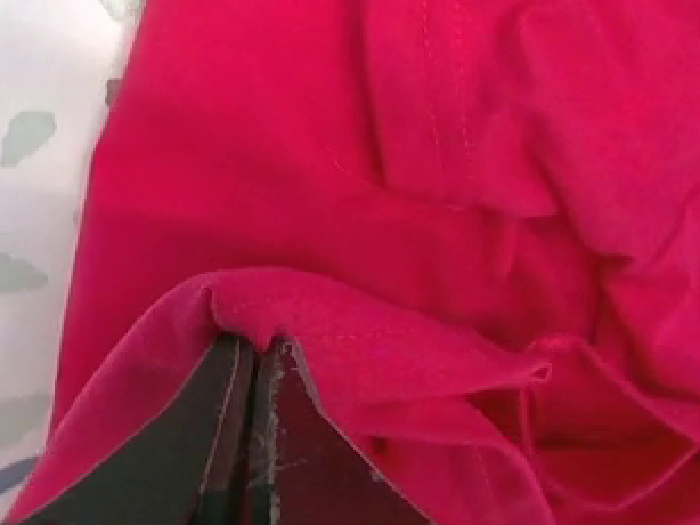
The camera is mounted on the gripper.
Prompt: Give the depth of the surface at (308, 14) relative to the camera. Report lengths in m.
Response: Approx. 0.198 m.

Prompt: For this image, determine the depth of the surface at (635, 348). Report lengths in m.
Response: Approx. 0.236 m.

Prompt: What is the distance between the camera and the surface at (340, 28)? Report lengths in m.
Response: Approx. 0.201 m.

Prompt: Estimate how far from the lens the surface at (190, 174) is. Report lengths in m.
Response: Approx. 0.197 m.

Prompt: How far apart, point to point, are the surface at (308, 14) and the surface at (340, 28)? Report lengths in m.
Response: Approx. 0.008 m.

Prompt: distance from camera to the surface at (694, 507)? Report lengths in m.
Response: Approx. 0.232 m.

Prompt: Distance of the surface at (190, 174) relative to the surface at (694, 507)? Report lengths in m.
Response: Approx. 0.151 m.

Prompt: depth of the surface at (147, 99)
Report lengths in m.
Response: Approx. 0.191 m.

